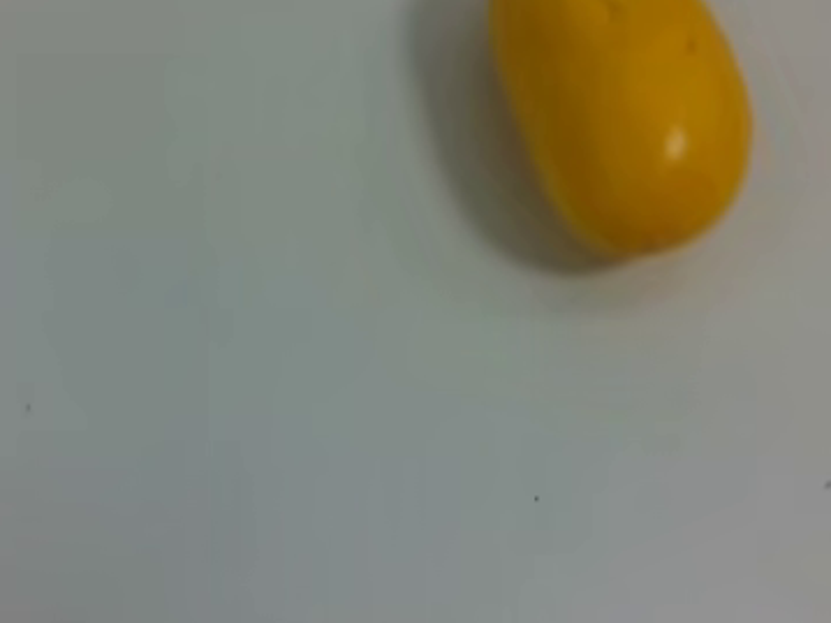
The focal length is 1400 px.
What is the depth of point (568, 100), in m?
0.36
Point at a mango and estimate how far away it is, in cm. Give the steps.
Location: (628, 98)
Opposite edges: (513, 112), (718, 28)
Size in the image = √((718 - 513)² + (112 - 28)²) = 222 px
True size ≈ 5.7 cm
Depth = focal length × true size / size in the image = 1400 × 5.7 / 222 = 35.9 cm
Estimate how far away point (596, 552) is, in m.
0.35
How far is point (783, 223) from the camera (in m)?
0.41
